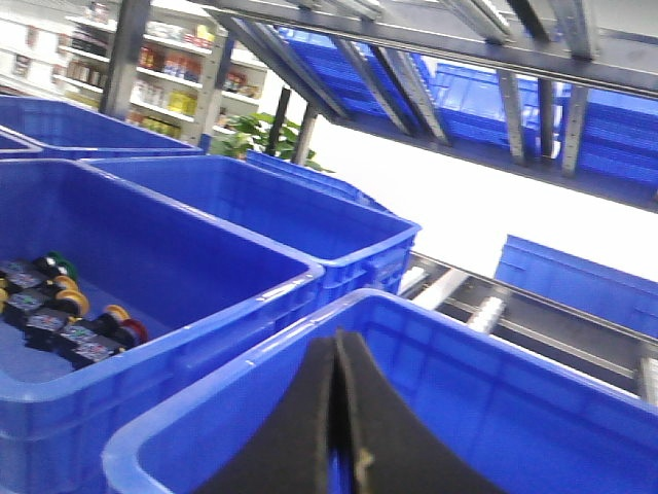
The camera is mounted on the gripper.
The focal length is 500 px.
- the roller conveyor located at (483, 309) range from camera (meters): 1.008
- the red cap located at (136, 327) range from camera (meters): 0.578
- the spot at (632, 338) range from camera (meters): 1.010
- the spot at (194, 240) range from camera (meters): 0.595
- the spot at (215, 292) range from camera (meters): 0.593
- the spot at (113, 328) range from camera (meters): 0.566
